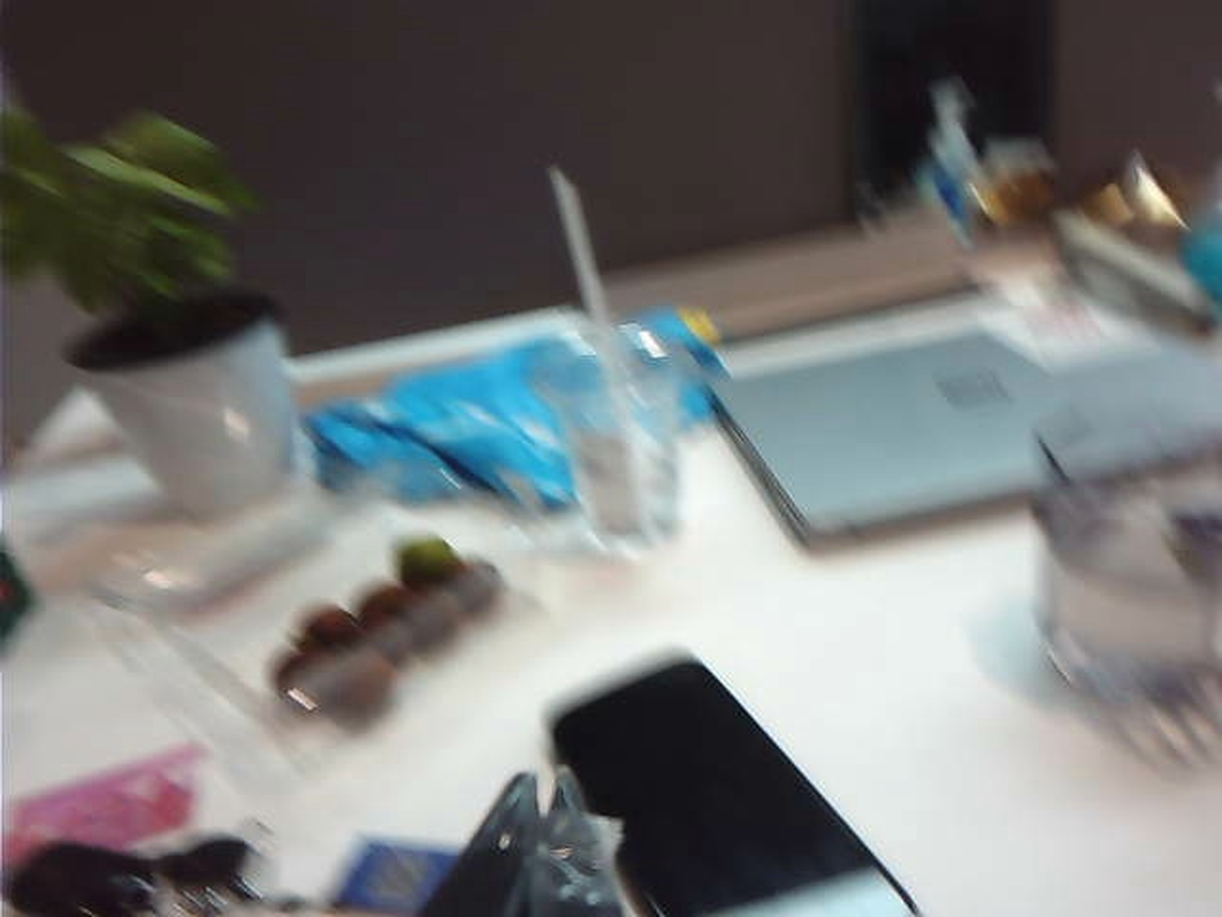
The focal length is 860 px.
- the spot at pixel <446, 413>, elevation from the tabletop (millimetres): 39
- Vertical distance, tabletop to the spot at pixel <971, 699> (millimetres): 0
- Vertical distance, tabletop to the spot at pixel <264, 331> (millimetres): 119
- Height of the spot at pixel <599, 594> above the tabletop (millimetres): 0
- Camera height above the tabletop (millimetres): 296
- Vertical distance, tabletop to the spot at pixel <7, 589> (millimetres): 24
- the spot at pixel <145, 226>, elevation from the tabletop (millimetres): 197
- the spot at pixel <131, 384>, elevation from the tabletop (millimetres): 112
